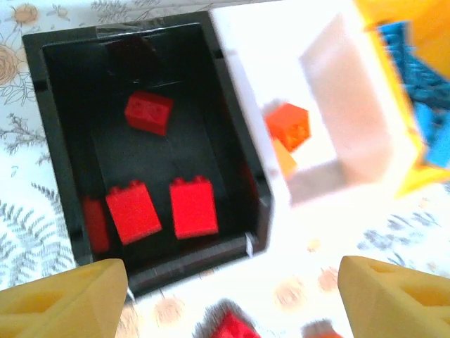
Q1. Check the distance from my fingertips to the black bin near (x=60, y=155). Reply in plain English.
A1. 4.8 inches from the fingertips.

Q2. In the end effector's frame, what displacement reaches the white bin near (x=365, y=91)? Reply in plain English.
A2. It needs 4.3 inches right, 1.3 inches up and 6.1 inches forward.

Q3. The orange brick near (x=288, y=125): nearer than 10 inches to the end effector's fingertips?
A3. yes

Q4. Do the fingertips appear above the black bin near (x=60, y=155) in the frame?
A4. No.

